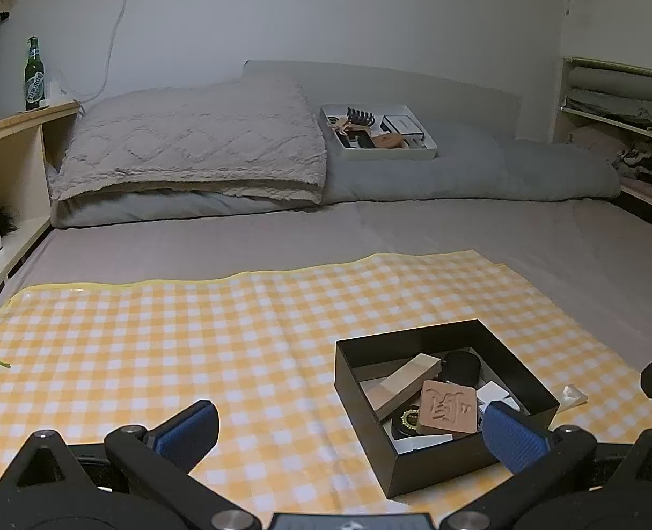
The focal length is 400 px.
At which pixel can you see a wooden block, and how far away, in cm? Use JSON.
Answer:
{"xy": [402, 385], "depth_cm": 43.5}

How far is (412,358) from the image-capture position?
0.481m

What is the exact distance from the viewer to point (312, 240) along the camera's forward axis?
88.6 centimetres

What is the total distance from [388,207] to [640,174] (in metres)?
1.187

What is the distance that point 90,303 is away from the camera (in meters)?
0.586

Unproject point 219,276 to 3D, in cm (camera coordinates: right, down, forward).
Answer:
(-19.8, 1.8, 72.5)

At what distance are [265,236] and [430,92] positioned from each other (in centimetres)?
93.4

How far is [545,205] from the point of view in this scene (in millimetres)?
1243

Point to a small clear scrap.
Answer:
(573,393)

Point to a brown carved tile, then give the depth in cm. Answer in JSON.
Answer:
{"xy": [447, 408], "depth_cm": 39.4}

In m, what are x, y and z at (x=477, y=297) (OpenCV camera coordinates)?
(0.274, 0.056, 0.687)

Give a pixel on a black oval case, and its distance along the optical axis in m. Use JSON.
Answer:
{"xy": [461, 367], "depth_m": 0.463}

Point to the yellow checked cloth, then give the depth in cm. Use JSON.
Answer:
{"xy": [136, 348], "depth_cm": 50.8}

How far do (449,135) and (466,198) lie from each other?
9.72 inches

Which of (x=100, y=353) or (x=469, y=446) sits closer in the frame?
(x=469, y=446)

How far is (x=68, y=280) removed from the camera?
25.54 inches

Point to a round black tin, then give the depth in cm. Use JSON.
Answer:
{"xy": [408, 420], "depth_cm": 39.9}

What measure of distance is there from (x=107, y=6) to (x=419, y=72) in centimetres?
114.5

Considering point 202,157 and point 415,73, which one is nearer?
point 202,157

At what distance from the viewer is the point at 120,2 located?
3.177ft

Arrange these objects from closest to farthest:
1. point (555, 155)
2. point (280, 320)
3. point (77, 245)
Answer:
point (280, 320), point (77, 245), point (555, 155)

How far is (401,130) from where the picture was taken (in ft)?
4.021

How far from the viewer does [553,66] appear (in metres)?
1.478
